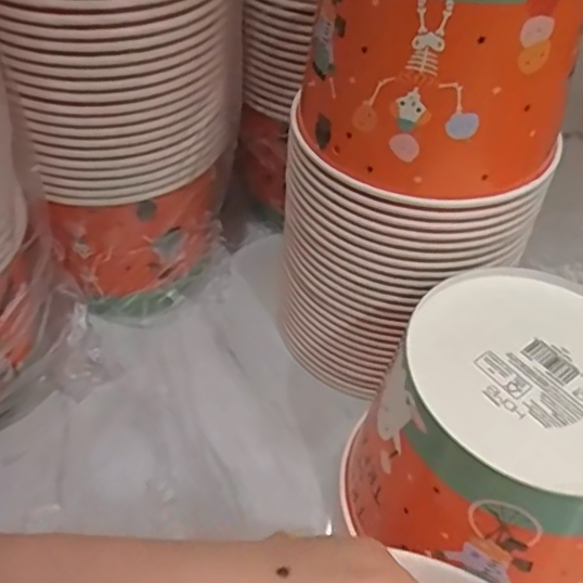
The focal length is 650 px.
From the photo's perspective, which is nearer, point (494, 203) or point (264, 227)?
point (494, 203)

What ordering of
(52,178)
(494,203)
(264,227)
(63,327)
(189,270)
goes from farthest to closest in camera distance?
(264,227) → (189,270) → (63,327) → (52,178) → (494,203)

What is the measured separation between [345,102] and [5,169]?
0.639 ft

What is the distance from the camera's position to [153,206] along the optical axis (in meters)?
0.44

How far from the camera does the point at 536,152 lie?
355 mm

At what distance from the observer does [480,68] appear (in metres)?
0.30

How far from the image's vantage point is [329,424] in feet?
1.55

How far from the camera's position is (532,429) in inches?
12.09

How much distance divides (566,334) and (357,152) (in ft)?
0.47

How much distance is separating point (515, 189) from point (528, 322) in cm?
7.4

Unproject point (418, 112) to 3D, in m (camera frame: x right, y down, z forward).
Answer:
(0.063, -0.089, 0.318)

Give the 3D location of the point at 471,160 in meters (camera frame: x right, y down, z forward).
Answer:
(0.093, -0.068, 0.334)

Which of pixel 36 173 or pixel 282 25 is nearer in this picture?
pixel 36 173

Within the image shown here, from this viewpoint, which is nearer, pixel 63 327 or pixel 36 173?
pixel 36 173

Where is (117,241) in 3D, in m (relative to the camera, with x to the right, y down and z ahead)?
(-0.123, -0.036, 0.455)

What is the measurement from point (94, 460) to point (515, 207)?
317 millimetres

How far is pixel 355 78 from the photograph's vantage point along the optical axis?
1.069ft

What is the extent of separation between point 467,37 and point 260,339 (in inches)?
11.31

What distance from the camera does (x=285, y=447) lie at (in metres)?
0.46

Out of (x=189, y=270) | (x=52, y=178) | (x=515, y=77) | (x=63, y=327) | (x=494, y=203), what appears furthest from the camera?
(x=189, y=270)

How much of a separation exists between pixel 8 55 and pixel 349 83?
185 millimetres

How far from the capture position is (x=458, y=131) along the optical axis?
1.056ft

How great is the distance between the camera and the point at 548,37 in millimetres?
300
